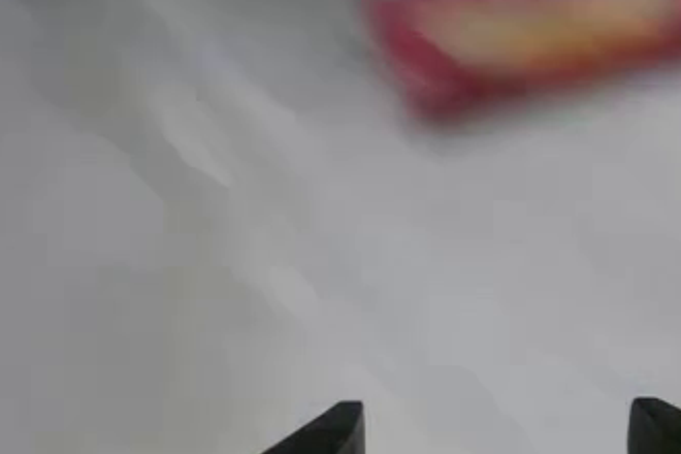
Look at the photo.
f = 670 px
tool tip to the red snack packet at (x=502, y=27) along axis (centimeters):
23.4
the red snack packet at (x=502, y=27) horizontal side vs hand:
right
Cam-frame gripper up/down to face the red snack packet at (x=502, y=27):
up
